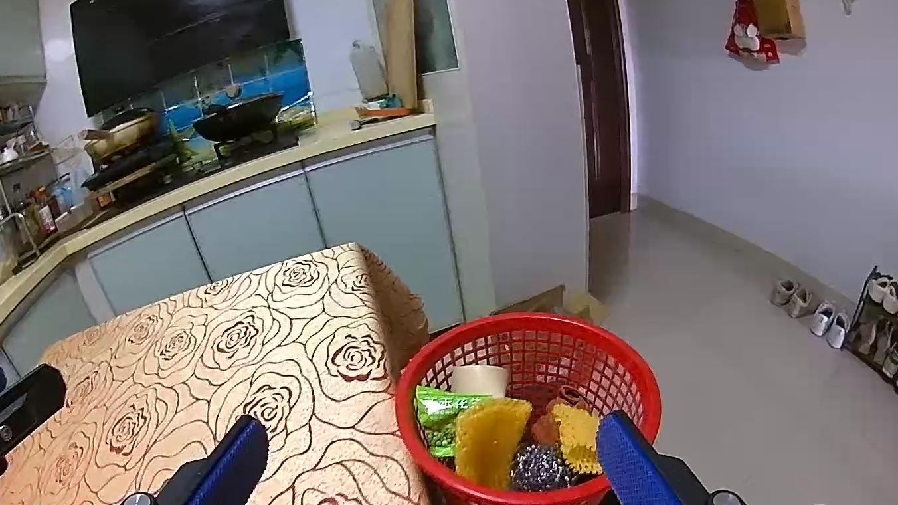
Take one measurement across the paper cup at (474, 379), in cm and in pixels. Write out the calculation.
True span ≈ 5.1 cm
Opposite edges: (450, 377), (508, 383)
Span in pixels = √((508 - 450)² + (383 - 377)²) = 58 px
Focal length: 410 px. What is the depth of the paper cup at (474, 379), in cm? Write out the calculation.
Depth = focal length × true span / span in pixels = 410 × 5.1 / 58 = 36.1 cm
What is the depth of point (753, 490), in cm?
71.8
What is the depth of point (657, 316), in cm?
136.2
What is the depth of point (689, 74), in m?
1.46
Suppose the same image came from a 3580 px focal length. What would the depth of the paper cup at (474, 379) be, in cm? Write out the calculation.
Depth = focal length × true span / span in pixels = 3580 × 5.1 / 58 = 314.8 cm
